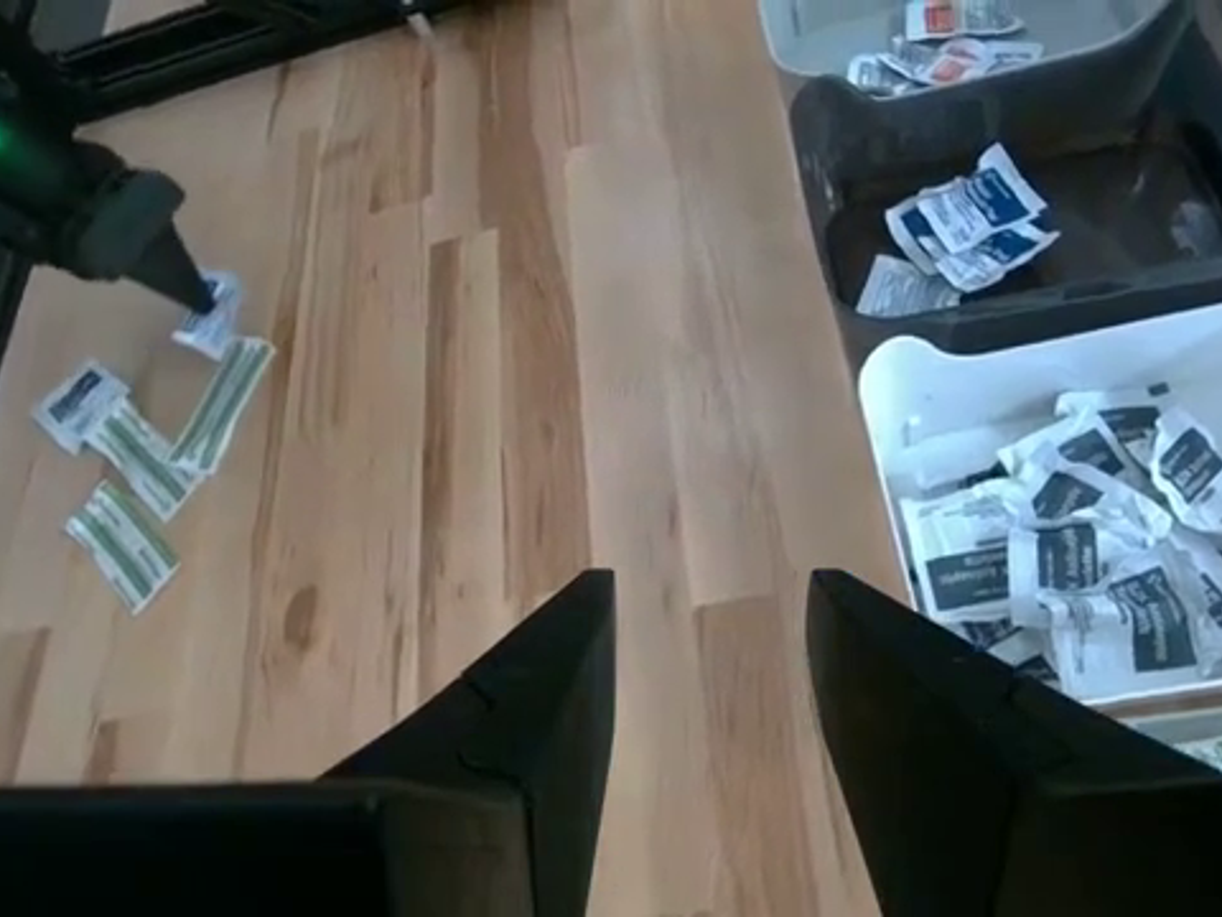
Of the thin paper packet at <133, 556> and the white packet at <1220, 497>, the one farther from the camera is the thin paper packet.
